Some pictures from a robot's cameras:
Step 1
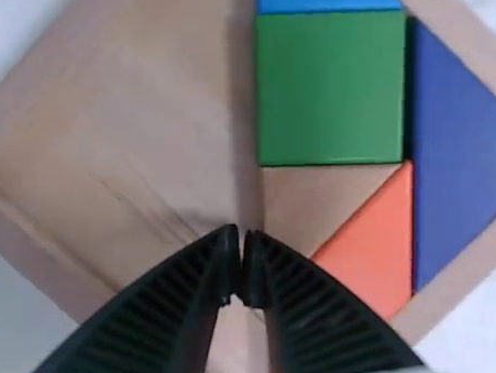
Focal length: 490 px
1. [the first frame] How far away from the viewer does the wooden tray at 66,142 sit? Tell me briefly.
Approximately 0.12 m.
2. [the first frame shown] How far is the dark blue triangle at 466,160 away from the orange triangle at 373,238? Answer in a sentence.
That's roughly 0.03 m.
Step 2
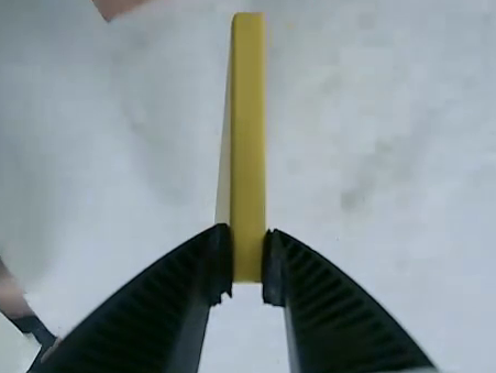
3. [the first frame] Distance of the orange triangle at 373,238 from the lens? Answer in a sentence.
The orange triangle at 373,238 sits about 0.12 m away.
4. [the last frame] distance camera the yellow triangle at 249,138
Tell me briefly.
0.13 m or so.
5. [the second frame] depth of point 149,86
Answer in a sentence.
It's about 0.18 m away.
